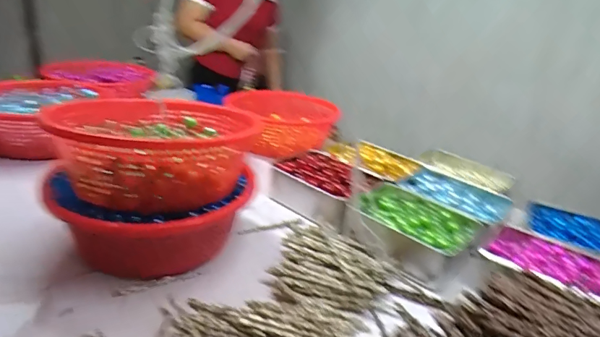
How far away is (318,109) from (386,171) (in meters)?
0.406

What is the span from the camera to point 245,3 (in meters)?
1.585

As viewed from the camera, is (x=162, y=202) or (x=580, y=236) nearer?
(x=162, y=202)

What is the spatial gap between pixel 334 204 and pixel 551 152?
5.001 ft

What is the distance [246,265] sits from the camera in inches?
32.46

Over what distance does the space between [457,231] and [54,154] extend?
0.918 metres

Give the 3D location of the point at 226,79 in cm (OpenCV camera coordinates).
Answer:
(-30.2, -36.4, 172.9)

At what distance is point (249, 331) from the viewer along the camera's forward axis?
596 mm

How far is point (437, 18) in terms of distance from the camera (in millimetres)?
1962

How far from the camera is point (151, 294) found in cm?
67.0

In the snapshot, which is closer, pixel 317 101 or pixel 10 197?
pixel 10 197

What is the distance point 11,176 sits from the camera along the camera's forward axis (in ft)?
3.194

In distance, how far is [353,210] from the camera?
0.842 metres

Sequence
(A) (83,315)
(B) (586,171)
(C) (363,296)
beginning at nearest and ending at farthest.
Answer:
(A) (83,315) → (C) (363,296) → (B) (586,171)

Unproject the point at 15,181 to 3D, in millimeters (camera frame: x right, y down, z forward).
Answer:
(-645, 30, 953)

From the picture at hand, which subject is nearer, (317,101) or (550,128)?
(317,101)

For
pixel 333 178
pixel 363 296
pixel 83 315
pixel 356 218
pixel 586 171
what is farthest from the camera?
pixel 586 171

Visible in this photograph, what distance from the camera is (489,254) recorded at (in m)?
0.727

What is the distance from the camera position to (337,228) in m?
0.891

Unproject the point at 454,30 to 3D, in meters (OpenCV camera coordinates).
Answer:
(0.732, -0.653, 1.993)

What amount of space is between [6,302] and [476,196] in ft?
3.010

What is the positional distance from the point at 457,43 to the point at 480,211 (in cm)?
138.2

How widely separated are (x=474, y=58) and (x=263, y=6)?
1.081 metres
